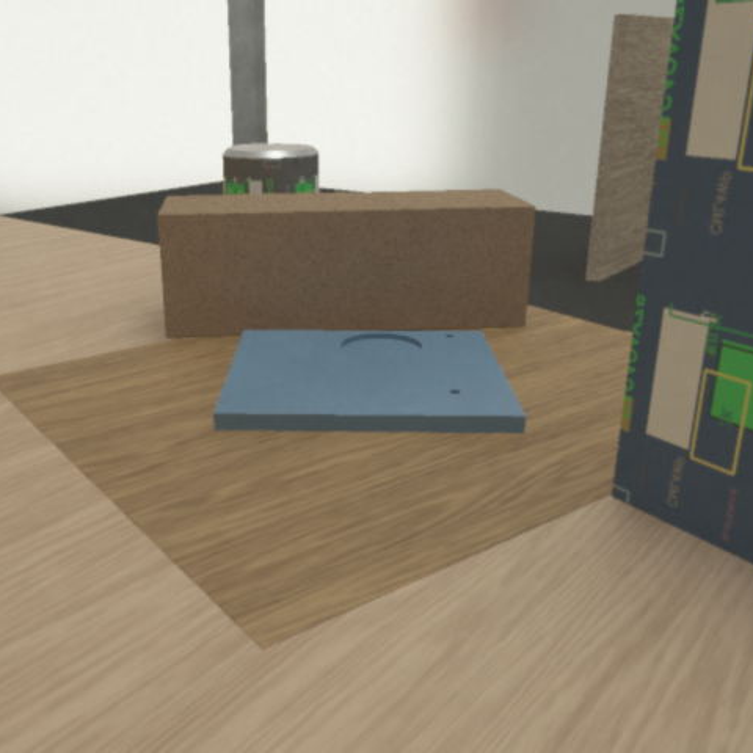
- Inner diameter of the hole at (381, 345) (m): 0.05
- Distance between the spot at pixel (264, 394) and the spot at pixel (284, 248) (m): 0.14
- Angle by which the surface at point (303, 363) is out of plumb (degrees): 90
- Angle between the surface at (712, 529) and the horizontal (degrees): 90
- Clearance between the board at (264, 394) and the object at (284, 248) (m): 0.02
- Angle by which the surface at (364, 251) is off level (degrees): 90
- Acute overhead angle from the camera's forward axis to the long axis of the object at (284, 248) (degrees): 81
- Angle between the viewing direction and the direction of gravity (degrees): 70
